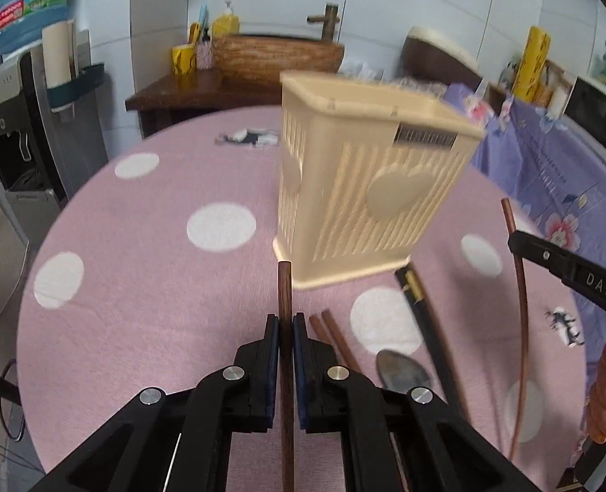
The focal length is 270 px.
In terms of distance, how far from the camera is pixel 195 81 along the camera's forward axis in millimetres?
636

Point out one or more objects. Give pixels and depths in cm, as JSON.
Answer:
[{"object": "cream basket", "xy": [364, 205], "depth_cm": 17.1}]

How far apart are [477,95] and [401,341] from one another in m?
1.24

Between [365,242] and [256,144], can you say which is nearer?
[365,242]

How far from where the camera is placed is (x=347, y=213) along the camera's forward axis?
17.0cm

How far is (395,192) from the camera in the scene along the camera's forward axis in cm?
16.8

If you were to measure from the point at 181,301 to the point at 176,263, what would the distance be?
0.04 meters

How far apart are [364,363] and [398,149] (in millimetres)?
152

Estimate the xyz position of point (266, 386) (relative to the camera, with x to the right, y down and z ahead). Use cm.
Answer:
(-1.0, 4.1, 7.0)

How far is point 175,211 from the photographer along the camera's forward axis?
0.27 m

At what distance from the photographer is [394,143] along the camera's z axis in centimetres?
13.6

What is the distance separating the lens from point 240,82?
1.969 feet

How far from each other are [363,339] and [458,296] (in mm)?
124

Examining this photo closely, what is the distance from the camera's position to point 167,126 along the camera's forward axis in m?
0.63

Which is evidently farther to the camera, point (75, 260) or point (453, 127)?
point (75, 260)

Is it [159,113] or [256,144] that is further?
[159,113]

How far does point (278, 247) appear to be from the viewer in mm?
247

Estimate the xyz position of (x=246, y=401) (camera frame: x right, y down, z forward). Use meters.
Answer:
(-0.015, 0.044, 0.066)
